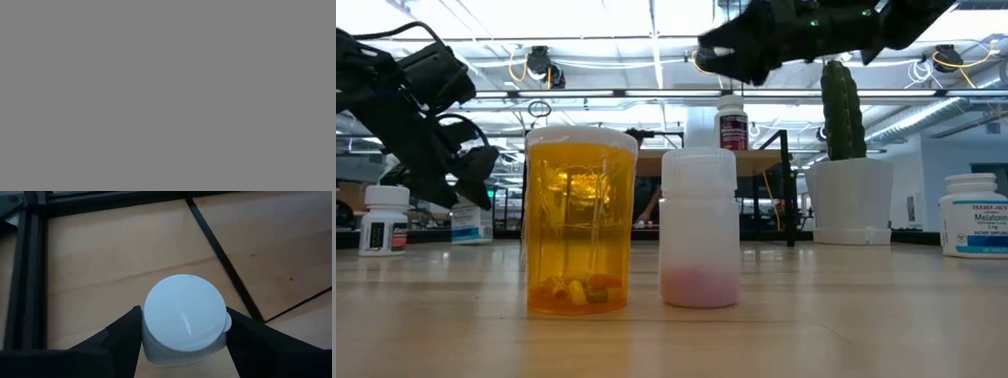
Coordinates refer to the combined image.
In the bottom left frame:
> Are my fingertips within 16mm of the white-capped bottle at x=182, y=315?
No
